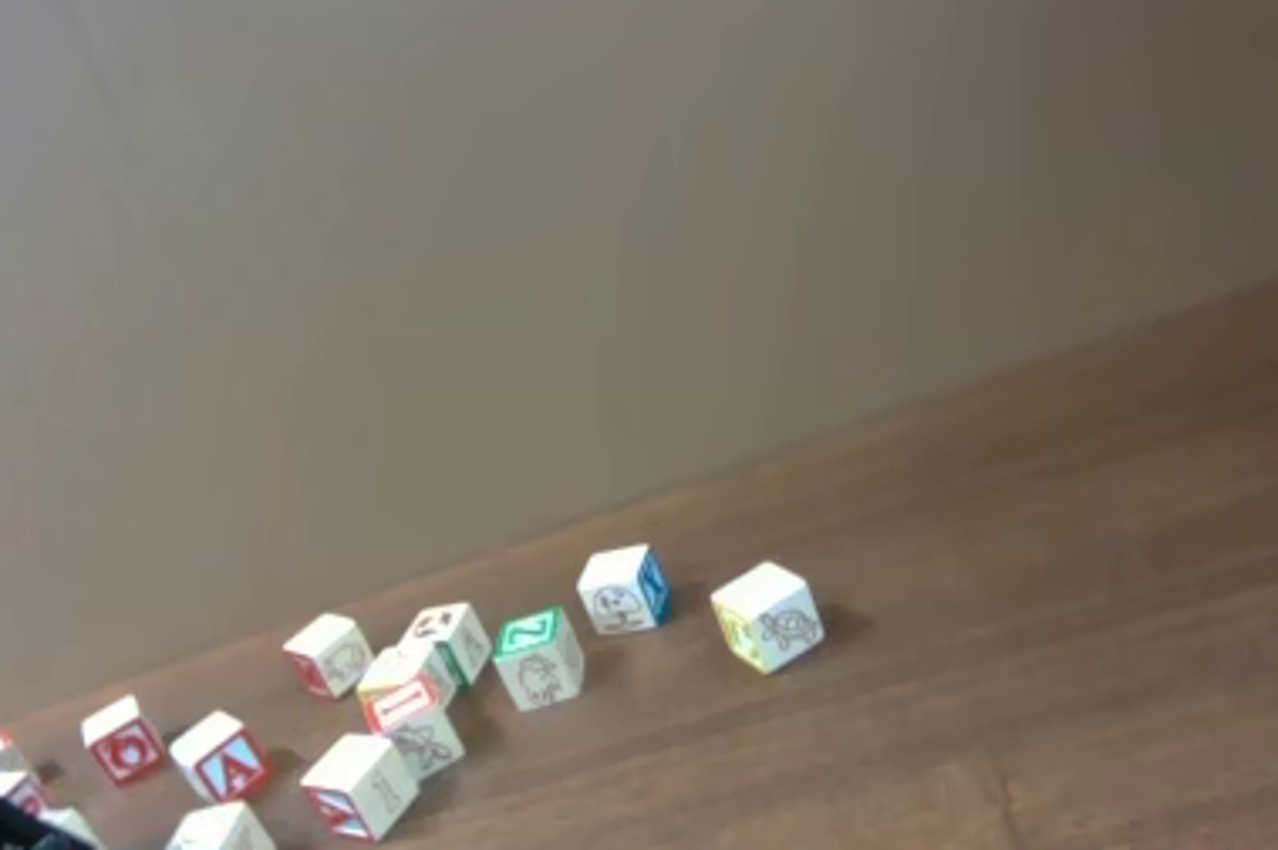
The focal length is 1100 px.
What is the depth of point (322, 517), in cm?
65.1
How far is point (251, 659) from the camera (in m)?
0.646
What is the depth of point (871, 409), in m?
0.628
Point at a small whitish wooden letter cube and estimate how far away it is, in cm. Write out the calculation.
Location: (763, 605)
Edges: (744, 574), (794, 658)
Span in pixels = sqrt((794 - 744)^2 + (658 - 574)^2) = 98 px
Real span ≈ 4.0 cm
Depth = focal length * real span / span in pixels = 1100 * 4.0 / 98 = 44.9 cm
